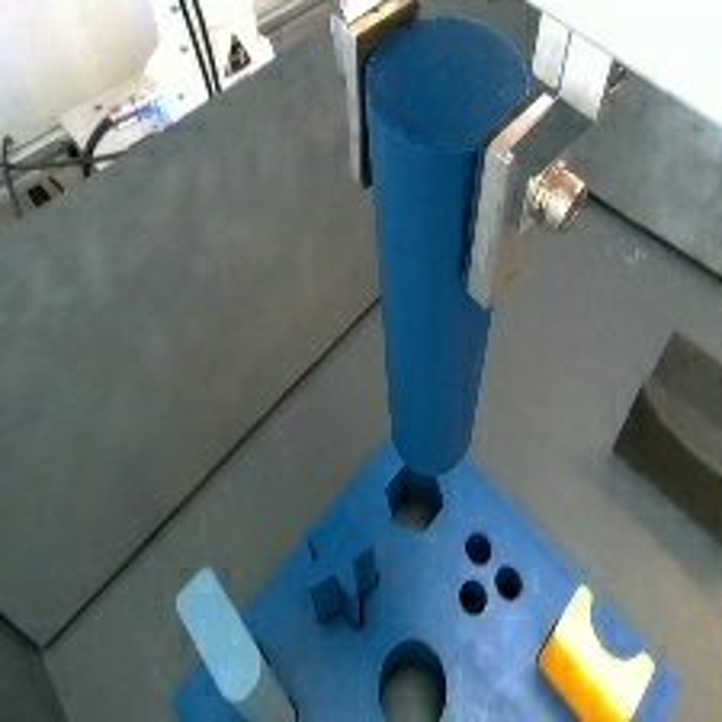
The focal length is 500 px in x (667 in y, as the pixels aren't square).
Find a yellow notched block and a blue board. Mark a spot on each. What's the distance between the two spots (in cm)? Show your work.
Yellow notched block: at (601, 685), depth ≈ 27.0 cm
Blue board: at (428, 588), depth ≈ 34.5 cm
Gap in the image plane ≈ 9.0 cm
Depth gap = 34.5 - 27.0 = 7.5 cm
Distance = sqrt(gap in the image plane^2 + depth gap^2) = sqrt(9.0^2 + 7.5^2) = 11.7 cm
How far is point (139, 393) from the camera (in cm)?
40.7
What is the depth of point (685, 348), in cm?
46.9
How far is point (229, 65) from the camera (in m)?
0.562
